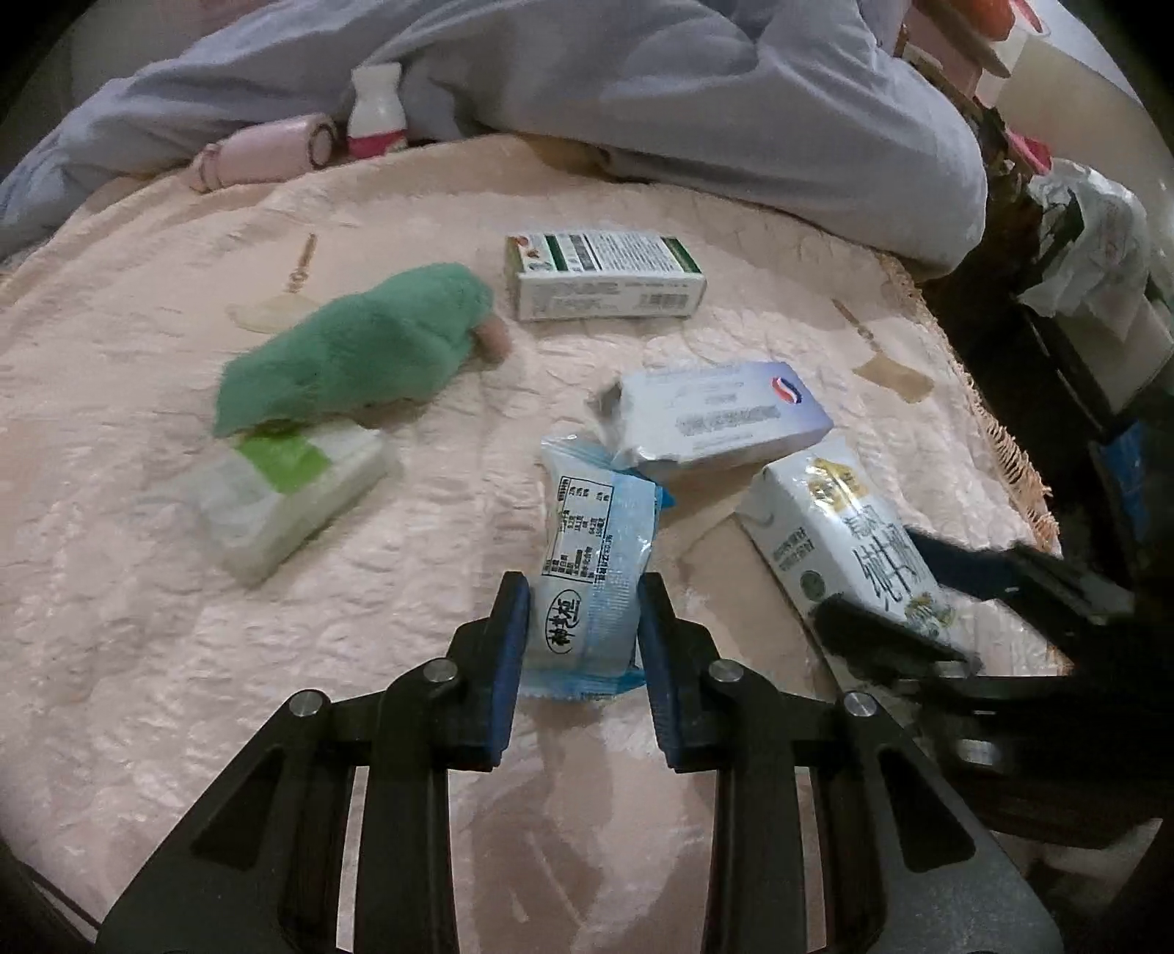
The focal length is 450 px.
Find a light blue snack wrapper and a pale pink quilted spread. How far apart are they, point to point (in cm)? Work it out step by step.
Light blue snack wrapper: at (595, 580), depth ≈ 12.0 cm
Pale pink quilted spread: at (410, 612), depth ≈ 13.9 cm
Offset across the image ≈ 6.3 cm
Depth offset = 13.9 − 12.0 = 1.9 cm
Total distance = √(offset across the image² + depth offset²) = √(6.3² + 1.9²) = 6.6 cm
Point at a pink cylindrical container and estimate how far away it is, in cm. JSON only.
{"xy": [265, 151], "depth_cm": 23.2}
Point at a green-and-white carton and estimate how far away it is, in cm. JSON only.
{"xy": [606, 276], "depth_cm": 21.2}
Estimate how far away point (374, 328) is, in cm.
14.9
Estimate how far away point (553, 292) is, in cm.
21.2
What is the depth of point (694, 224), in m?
0.286
